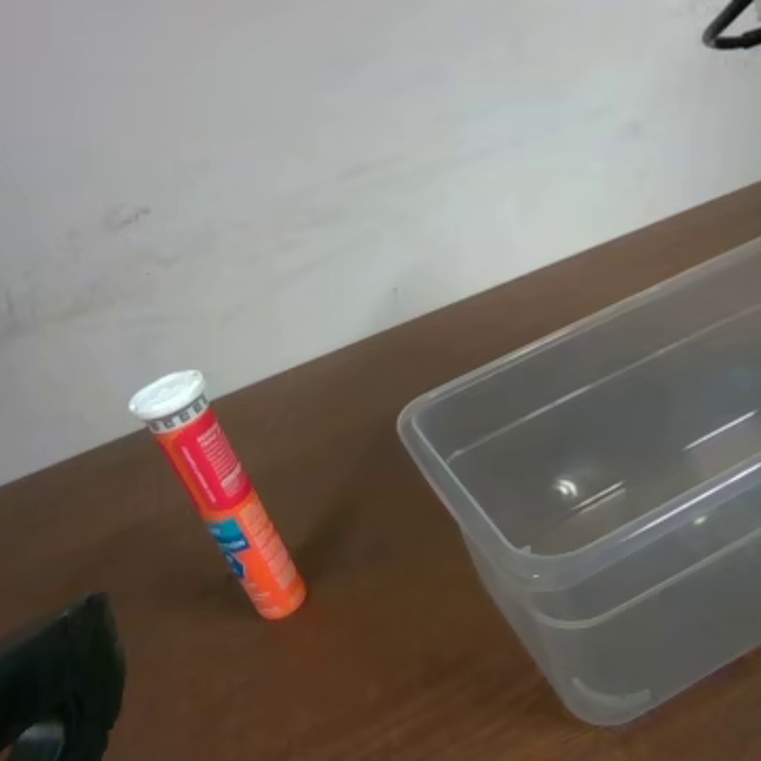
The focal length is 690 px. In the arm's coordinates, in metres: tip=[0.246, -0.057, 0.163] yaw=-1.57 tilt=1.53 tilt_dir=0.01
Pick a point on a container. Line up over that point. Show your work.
Container: at (679, 466)
Where the gripper would land: below the picture
Error right in the picture ≈ 0.078 m
Error up in the picture ≈ 0.234 m
Picture right, in the arm's axes = (cos(yaw), sin(yaw)) = (cos(-1.57), sin(-1.57)) = (0.001, -1.000)
Picture up, in the arm's axes = (-sin(yaw), cos(yaw)) = (1.000, 0.001)
Move = error right · picture right + error up · picture up = 0.078 · (0.001, -1.000) + 0.234 · (1.000, 0.001) = (0.234, -0.078) m
Target = tip + move = (0.246, -0.057) + (0.234, -0.078) = (0.480, -0.135) m
Length of the move = √(0.234² + (-0.078)²) = 0.247 m
Lined up before the move (within 0.02 m)? 0.247 ≥ 0.02, so no
